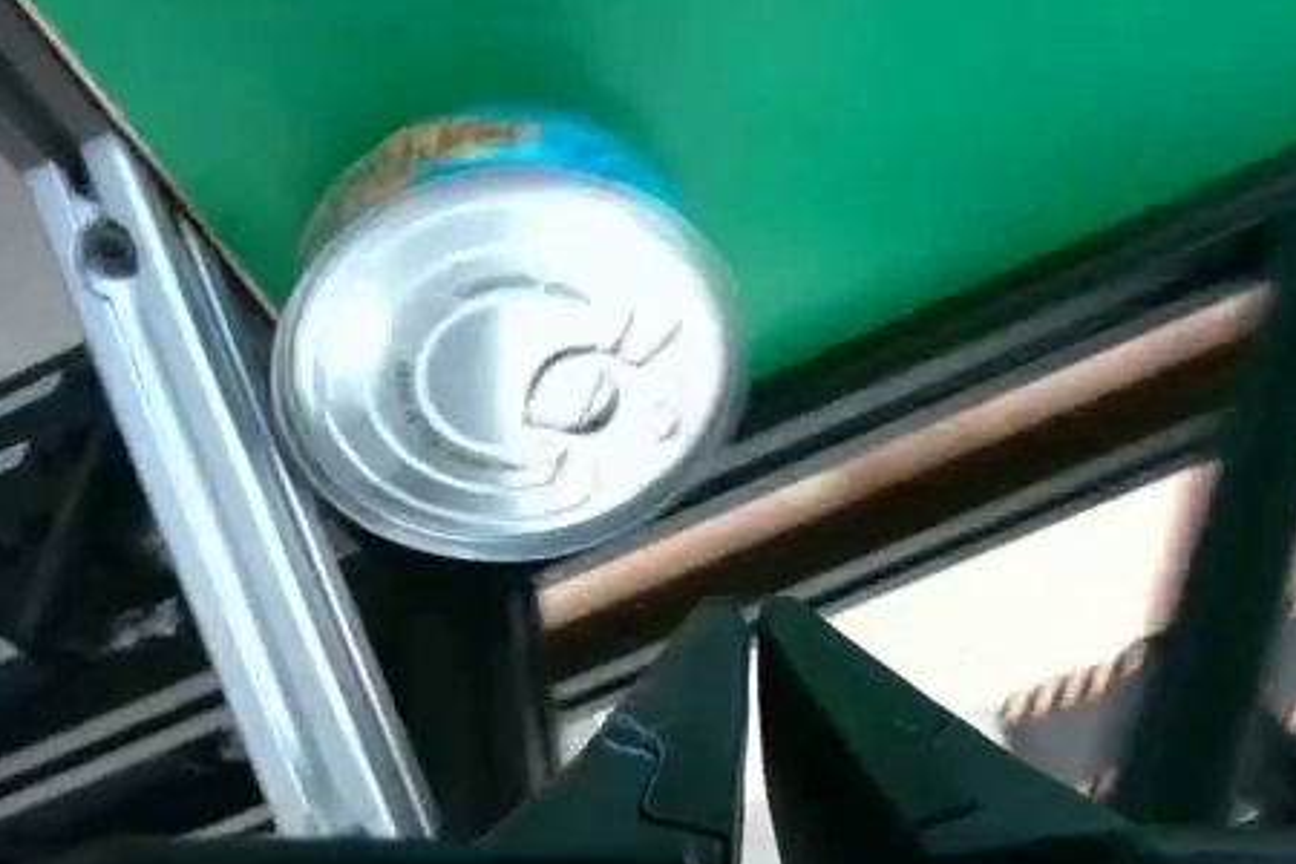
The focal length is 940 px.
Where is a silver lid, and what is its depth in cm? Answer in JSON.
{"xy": [505, 358], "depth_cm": 17.8}
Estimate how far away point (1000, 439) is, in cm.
24.8
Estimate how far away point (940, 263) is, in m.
0.22
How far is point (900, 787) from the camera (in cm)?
6.4
